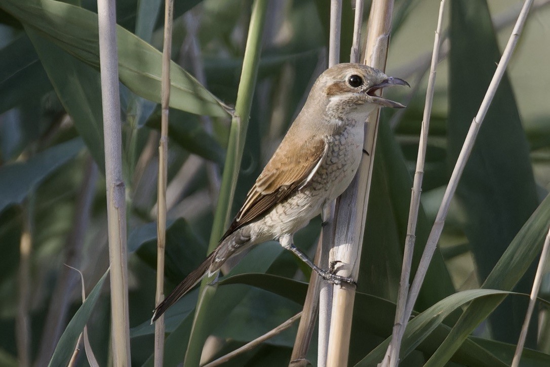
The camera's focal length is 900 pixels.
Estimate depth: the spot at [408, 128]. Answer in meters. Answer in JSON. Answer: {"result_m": 0.618}
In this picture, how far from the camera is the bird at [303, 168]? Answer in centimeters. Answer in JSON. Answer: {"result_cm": 44.5}
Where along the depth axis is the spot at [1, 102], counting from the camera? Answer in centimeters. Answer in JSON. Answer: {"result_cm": 49.7}
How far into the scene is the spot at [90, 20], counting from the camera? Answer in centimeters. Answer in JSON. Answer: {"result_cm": 41.3}
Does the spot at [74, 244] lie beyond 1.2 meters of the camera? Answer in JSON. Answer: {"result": false}
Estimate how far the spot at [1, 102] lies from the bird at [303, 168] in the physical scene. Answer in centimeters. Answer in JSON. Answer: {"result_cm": 17.7}
